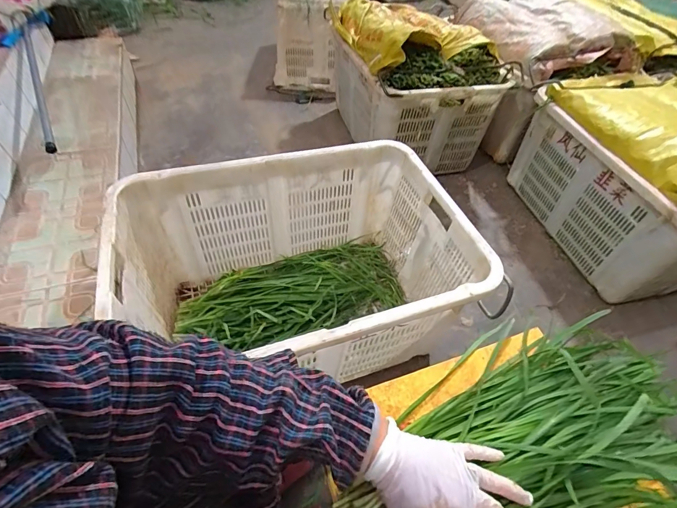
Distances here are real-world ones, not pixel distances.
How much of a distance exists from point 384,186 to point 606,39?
104.0cm

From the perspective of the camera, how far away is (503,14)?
1377 mm

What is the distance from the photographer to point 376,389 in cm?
46.8

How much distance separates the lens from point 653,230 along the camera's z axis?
2.933 ft

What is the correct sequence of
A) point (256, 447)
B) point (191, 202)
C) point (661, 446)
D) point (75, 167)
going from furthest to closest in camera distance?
point (75, 167) > point (191, 202) > point (661, 446) > point (256, 447)

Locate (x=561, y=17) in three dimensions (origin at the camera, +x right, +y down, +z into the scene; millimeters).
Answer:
(833, -886, 1330)

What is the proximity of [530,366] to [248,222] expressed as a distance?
708mm

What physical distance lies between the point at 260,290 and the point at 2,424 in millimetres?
795

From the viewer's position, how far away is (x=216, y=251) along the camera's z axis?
0.97m

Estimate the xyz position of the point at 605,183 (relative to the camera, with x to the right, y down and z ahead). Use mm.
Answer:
(747, -198, 993)

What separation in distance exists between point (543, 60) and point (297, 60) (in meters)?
1.18

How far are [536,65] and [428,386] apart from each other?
4.062 ft

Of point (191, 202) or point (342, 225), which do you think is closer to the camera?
point (191, 202)

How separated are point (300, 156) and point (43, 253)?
0.63 metres

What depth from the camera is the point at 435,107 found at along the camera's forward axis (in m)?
1.17

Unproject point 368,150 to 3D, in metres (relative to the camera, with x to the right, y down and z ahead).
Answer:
(0.077, -0.262, 0.908)

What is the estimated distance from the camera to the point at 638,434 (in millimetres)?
434

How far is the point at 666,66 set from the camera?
1.31 meters

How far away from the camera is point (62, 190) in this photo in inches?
38.82

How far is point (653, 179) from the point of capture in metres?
0.87

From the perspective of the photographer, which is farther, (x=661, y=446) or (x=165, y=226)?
(x=165, y=226)

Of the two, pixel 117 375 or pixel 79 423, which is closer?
pixel 79 423

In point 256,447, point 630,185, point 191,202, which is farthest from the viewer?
point 630,185
